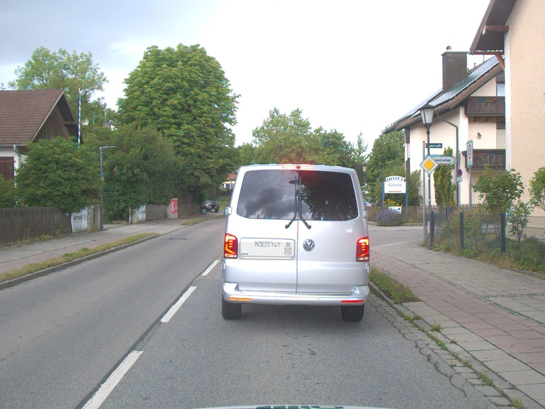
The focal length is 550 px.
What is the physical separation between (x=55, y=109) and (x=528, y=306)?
39073mm

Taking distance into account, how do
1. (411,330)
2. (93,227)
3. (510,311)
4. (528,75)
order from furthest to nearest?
1. (93,227)
2. (528,75)
3. (510,311)
4. (411,330)

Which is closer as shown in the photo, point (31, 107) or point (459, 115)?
point (459, 115)

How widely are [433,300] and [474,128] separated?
29545mm

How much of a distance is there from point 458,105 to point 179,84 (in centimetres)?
2263

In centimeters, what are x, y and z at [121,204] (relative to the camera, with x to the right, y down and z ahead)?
(-906, 2, 3287)

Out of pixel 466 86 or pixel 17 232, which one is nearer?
pixel 17 232

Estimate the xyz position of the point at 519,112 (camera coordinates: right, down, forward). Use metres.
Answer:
(7.58, -2.68, 16.88)

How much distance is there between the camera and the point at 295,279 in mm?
6409

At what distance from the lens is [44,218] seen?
63.0ft

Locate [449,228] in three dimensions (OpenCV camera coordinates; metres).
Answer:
(5.37, 0.69, 16.70)

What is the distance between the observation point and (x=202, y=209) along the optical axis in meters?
58.1

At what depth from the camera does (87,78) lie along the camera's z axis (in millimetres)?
42624

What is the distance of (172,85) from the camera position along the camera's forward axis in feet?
148

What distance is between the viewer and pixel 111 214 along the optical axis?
33.4m

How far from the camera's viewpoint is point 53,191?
20.3 metres

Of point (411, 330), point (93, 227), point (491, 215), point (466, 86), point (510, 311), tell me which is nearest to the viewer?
point (411, 330)

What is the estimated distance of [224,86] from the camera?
2046 inches

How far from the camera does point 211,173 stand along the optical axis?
46467 mm

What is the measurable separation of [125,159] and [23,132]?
8298mm

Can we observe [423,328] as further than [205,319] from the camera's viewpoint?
Yes

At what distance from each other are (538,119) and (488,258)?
17.7ft

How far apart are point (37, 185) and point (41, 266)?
963 cm
